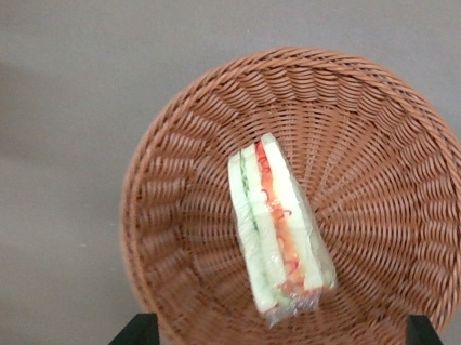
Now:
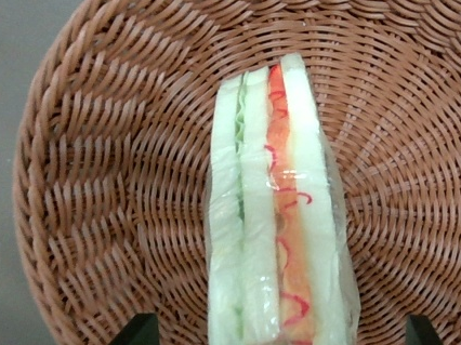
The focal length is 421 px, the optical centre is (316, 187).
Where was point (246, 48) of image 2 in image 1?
[239, 134]
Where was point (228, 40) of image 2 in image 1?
[227, 132]
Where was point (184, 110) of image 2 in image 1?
[209, 179]
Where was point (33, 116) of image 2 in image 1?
[127, 200]
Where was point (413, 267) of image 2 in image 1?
[371, 245]
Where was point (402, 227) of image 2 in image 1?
[357, 221]
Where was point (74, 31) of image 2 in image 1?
[143, 149]
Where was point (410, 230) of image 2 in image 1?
[363, 222]
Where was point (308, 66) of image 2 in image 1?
[278, 137]
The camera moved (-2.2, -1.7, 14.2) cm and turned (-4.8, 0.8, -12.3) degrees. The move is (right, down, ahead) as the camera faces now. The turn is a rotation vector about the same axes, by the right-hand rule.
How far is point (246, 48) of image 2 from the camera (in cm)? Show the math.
In image 1: (239, 134)
Lens distortion: small
With the camera's turn undone = (239, 134) rotated by (4.8, -0.8, 12.3) degrees = (249, 82)
Shift in y = 82 - 48 = 34 px
Pixels from centre = 82 - 187 = -105 px
Depth = (focal length × move down - pixels from centre × move ahead) / shift = (421 × (-1.7) - (-105) × 14.2) / 34 = (-715.7 - (-1491)) / 34 = 775.3 / 34 = 22.8 cm
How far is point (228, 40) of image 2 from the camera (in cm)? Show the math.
In image 1: (227, 132)
Lens distortion: small
With the camera's turn undone = (227, 132) rotated by (4.8, -0.8, 12.3) degrees = (237, 77)
Shift in y = 77 - 40 = 37 px
Pixels from centre = 77 - 187 = -110 px
Depth = (focal length × move down - pixels from centre × move ahead) / shift = (421 × (-1.7) - (-110) × 14.2) / 37 = (-715.7 - (-1562)) / 37 = 846.3 / 37 = 22.9 cm
